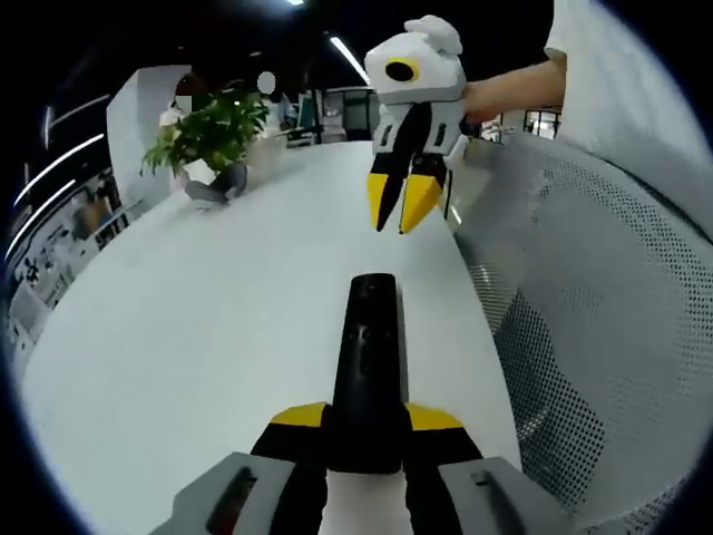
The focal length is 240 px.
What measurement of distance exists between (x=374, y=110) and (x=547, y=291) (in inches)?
248.95

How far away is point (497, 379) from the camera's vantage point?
0.132 metres

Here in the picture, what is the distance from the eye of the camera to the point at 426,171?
0.160 meters

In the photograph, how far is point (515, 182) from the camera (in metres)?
0.198

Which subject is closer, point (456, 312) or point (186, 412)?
point (186, 412)

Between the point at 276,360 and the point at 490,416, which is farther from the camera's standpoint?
the point at 276,360

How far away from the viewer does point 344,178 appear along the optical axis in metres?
0.498

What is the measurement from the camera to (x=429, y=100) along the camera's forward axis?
15.2cm

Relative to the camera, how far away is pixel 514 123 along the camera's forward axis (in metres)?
3.577

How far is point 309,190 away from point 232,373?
403mm

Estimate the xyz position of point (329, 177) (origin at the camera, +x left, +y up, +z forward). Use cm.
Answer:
(9.6, 26.2, 51.5)

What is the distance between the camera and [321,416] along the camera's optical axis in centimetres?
9.0

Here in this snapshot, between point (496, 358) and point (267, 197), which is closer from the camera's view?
point (496, 358)

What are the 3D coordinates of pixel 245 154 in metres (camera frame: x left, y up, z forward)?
(0.315, 0.339, 0.470)

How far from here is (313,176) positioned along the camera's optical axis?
54.1 centimetres

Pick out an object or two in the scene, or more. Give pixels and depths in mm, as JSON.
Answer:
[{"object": "white table", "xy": [189, 334], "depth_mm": 166}, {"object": "long black remote control", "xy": [368, 357], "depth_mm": 119}, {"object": "potted plant", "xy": [212, 139], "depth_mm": 389}]

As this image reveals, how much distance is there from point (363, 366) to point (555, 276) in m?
0.178

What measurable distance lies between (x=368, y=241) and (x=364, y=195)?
0.551 ft
